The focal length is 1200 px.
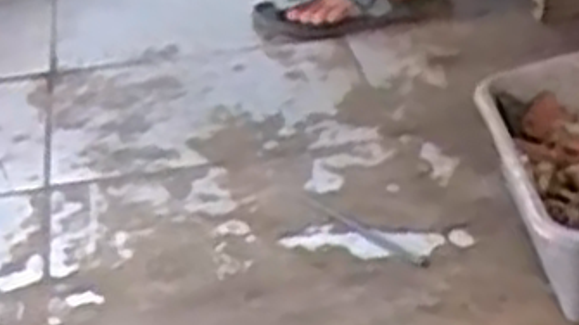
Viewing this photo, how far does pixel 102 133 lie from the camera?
1.34m

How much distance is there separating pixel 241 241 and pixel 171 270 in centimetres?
7.4

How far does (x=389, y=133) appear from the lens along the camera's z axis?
1.32m

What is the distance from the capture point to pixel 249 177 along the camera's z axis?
4.127 ft

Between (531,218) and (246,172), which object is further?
(246,172)

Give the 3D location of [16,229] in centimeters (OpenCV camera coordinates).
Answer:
(-27.3, 6.6, 120.6)

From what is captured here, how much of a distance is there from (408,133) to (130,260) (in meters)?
0.35

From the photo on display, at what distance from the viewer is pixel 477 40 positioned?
1394mm

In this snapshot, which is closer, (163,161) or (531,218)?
(531,218)

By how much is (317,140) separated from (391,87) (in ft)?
0.43

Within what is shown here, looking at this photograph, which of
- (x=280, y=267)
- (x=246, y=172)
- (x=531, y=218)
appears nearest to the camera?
(x=531, y=218)

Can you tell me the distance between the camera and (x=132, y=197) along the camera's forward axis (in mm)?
1237

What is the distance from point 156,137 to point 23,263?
23.0cm

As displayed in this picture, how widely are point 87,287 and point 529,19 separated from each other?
0.62 metres

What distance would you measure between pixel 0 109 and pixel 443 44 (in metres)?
0.52

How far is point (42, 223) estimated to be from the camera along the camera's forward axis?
1216mm

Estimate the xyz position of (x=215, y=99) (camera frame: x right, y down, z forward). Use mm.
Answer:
(-85, -72, 1372)

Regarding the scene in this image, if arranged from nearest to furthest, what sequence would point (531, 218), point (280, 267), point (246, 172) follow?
point (531, 218), point (280, 267), point (246, 172)

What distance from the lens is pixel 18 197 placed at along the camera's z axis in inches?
49.19

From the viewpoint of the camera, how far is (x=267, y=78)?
1.40 metres

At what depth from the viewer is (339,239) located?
1171 millimetres

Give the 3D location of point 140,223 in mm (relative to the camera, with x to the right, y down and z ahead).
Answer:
(-149, 61, 1206)

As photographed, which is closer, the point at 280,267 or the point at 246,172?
the point at 280,267
